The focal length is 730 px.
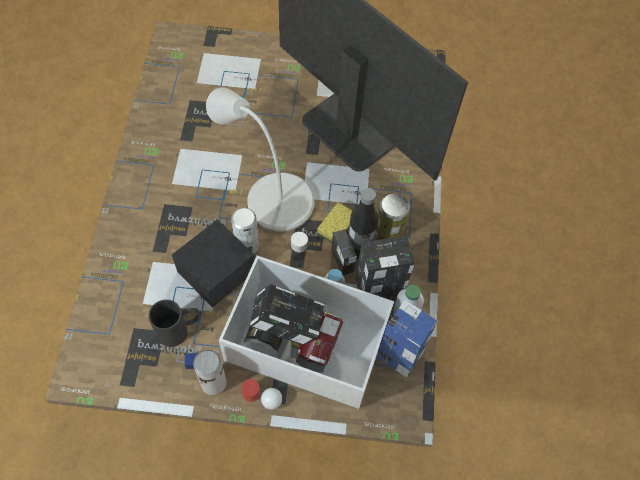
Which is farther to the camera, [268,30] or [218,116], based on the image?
[268,30]

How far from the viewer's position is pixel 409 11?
303.5 centimetres

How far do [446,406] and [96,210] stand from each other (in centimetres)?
135.4

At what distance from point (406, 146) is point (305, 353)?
54.3 centimetres

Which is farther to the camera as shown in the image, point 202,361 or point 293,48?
point 293,48

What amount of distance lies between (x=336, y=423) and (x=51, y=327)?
1.23m

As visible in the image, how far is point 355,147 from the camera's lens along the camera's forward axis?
5.876 ft

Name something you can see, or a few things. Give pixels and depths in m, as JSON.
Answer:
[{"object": "box", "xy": [385, 266], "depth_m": 1.451}, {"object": "cylinder", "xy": [250, 390], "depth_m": 1.462}]

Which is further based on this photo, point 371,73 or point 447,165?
point 447,165

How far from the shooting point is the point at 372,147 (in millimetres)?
1793

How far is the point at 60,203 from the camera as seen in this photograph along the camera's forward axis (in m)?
2.54

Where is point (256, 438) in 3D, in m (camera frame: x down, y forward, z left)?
(0.595, 2.176, 0.190)

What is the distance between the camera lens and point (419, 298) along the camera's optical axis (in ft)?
4.86

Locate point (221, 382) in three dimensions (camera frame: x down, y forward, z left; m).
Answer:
(0.285, 1.451, 0.197)

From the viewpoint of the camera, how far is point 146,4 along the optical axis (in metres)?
3.01

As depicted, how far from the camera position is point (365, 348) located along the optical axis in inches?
61.04

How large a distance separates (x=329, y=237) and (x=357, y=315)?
0.20 m

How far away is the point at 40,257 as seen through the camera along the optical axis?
2.44 meters
